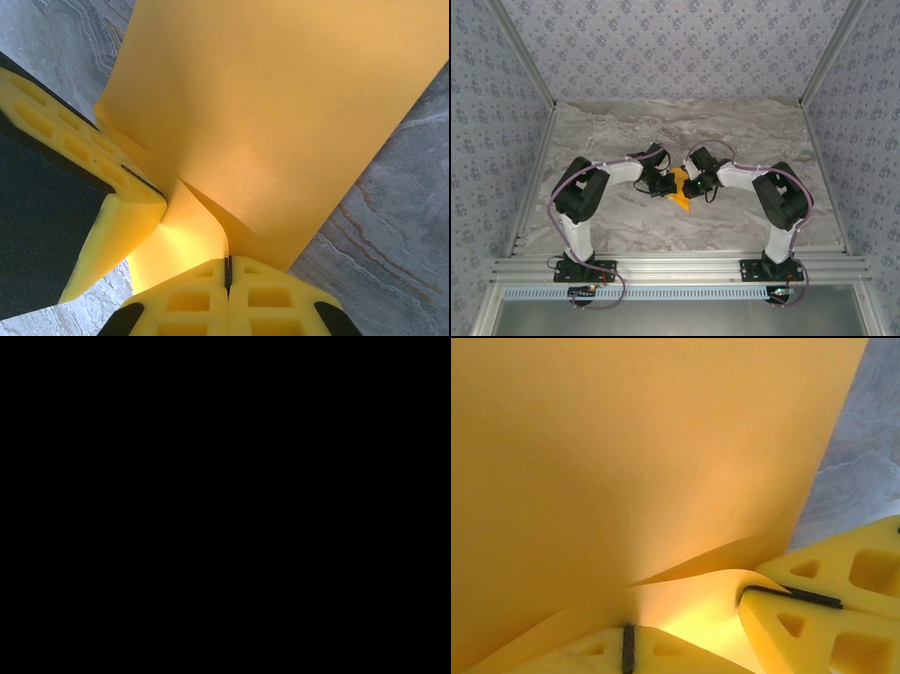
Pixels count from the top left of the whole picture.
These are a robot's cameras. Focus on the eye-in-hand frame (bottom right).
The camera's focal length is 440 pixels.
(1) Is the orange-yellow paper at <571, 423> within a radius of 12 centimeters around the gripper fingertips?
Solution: yes
